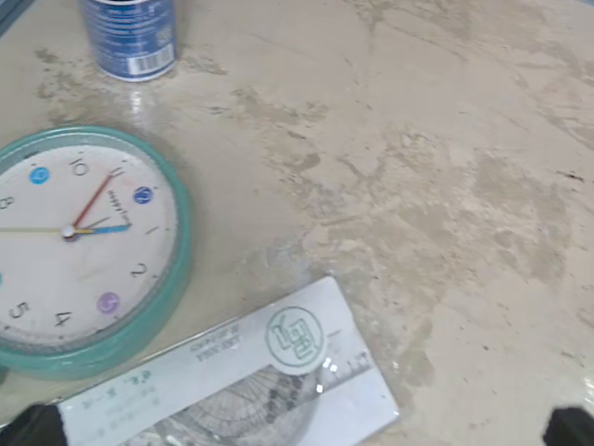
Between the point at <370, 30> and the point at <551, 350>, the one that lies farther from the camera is the point at <370, 30>.
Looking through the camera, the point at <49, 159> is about 28.8 cm away.
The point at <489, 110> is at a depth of 37.4 cm.
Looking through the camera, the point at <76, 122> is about 33.1 cm away.
